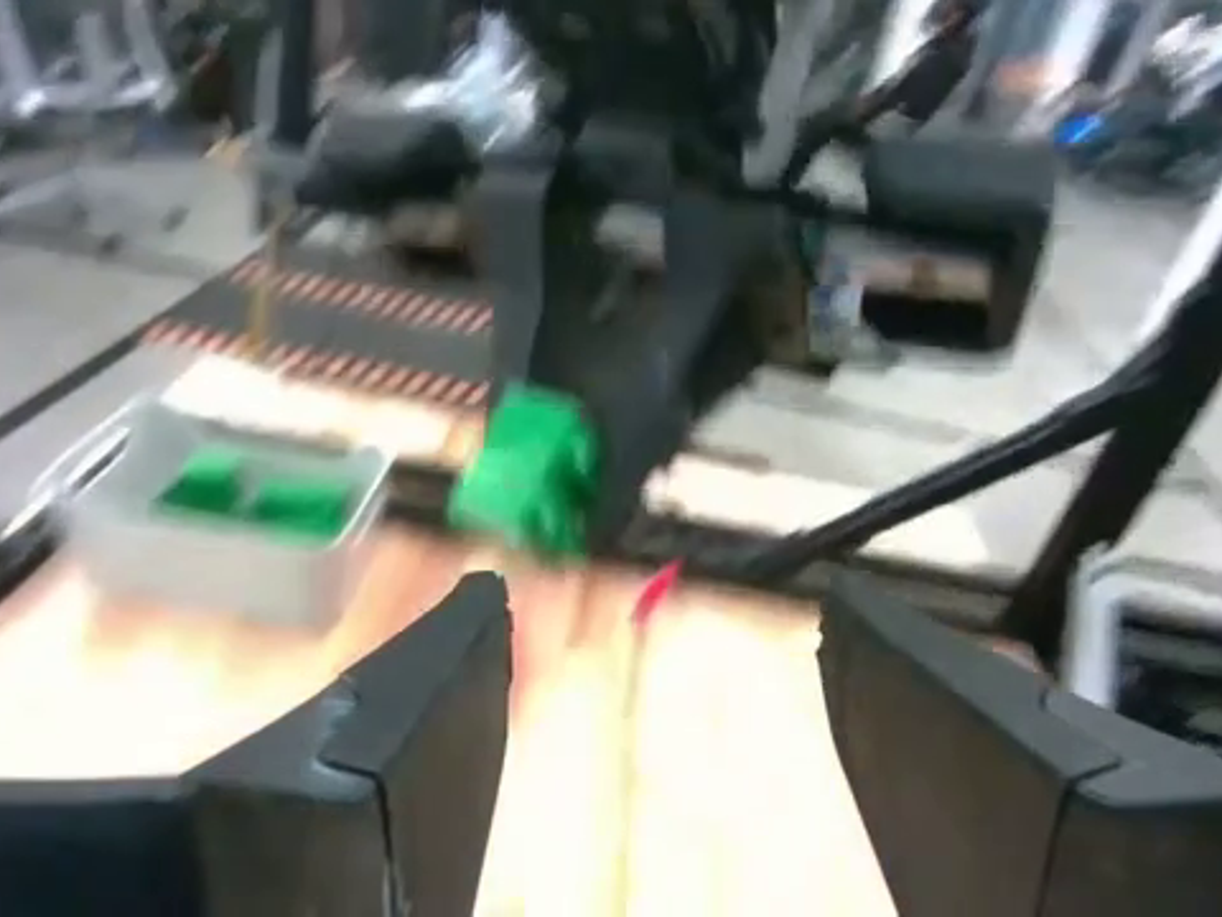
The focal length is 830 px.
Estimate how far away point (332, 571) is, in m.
0.514
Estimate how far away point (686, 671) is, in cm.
57.6
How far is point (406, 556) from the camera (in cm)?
62.6
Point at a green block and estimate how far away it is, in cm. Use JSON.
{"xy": [525, 487], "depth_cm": 17.4}
